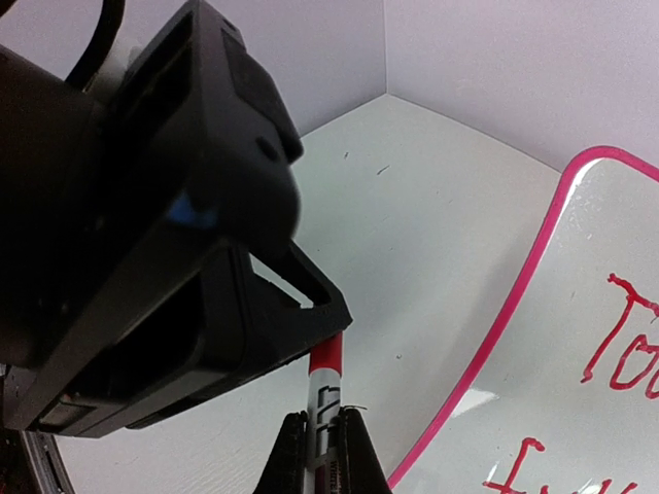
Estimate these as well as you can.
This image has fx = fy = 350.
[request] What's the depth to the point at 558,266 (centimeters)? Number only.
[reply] 13.5
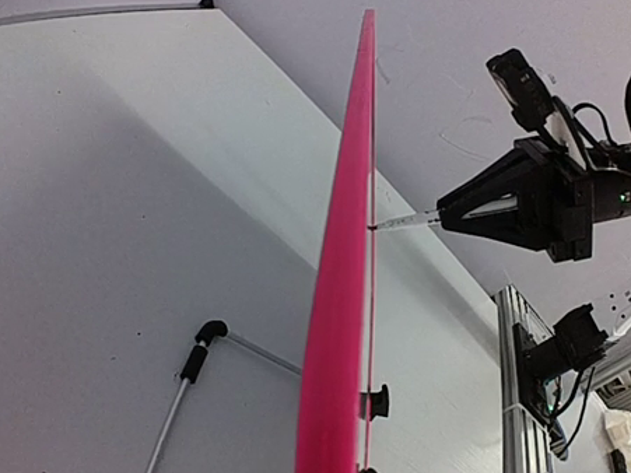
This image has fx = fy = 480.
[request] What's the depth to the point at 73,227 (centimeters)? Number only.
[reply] 29.4
